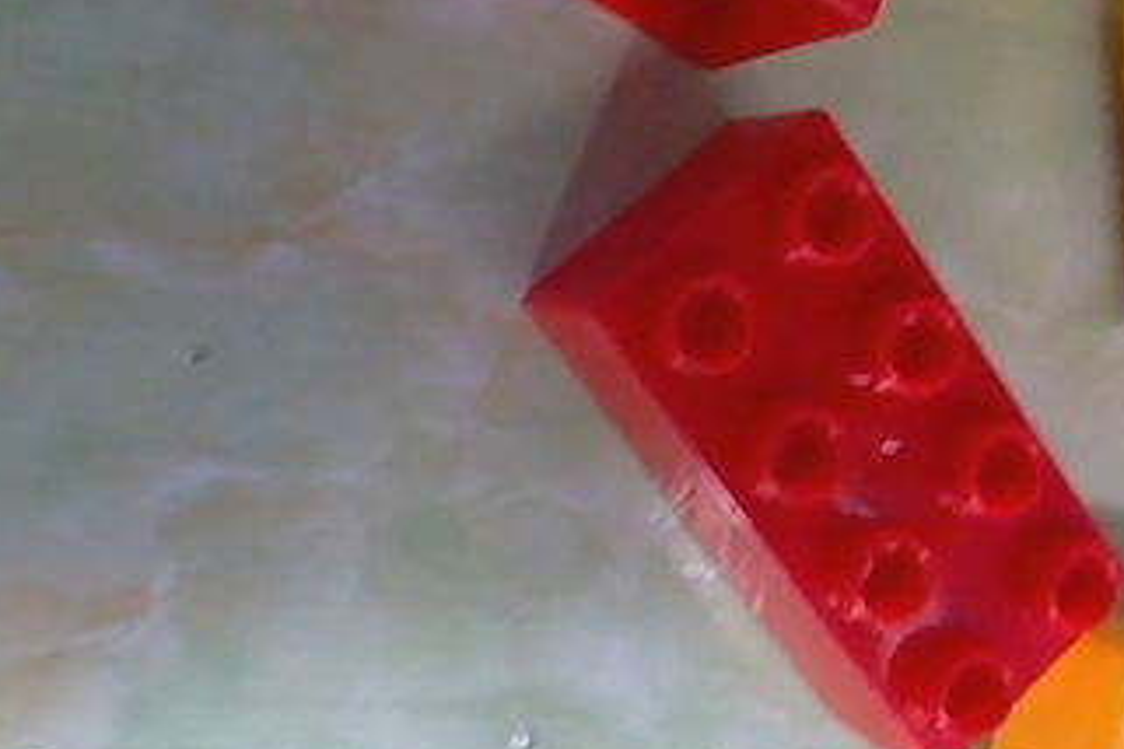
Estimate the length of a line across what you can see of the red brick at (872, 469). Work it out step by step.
Real size ≈ 6.5 cm
Edges: (655, 184), (1032, 680)
Apparent size = sqrt((1032 - 655)^2 + (680 - 184)^2) = 623 px
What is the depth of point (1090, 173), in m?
0.164
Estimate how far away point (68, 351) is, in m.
0.132
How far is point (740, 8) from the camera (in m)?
0.130
